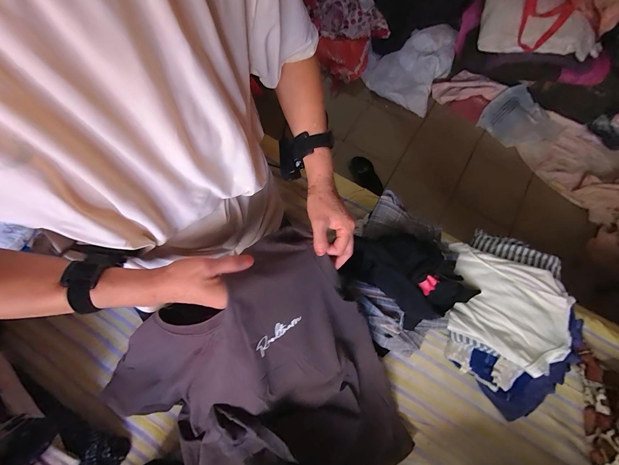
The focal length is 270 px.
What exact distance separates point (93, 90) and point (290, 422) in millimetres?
567

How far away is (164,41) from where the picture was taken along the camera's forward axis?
7.89 inches

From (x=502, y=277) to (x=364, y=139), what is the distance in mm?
1020

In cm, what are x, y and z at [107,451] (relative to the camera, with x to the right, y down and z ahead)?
(-39.2, 42.5, 52.3)

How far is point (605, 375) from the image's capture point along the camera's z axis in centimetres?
62.7

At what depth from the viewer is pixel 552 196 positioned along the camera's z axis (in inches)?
51.20

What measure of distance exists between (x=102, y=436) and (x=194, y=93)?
678 mm

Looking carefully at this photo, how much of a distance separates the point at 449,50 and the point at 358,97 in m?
0.510

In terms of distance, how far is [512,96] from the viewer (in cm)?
137.0

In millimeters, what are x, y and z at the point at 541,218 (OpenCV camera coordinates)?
(1150, -70, 1337)

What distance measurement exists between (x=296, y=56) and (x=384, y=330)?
0.542m

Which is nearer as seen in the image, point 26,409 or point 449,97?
point 26,409

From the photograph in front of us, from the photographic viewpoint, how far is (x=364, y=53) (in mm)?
1442

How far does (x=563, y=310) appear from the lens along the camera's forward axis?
0.572m

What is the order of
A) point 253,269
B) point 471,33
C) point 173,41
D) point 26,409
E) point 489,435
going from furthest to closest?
point 471,33 → point 489,435 → point 26,409 → point 253,269 → point 173,41

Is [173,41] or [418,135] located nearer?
[173,41]

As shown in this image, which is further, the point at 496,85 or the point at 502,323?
the point at 496,85

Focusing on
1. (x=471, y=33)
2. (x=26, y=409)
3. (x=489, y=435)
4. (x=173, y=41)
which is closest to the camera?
(x=173, y=41)

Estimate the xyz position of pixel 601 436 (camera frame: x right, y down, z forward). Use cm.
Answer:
(58.2, 40.7, 53.8)

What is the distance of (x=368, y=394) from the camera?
57.0cm

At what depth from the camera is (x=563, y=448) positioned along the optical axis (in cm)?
56.7

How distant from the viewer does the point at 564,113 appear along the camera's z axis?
1356mm

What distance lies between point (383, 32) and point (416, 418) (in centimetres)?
165.0
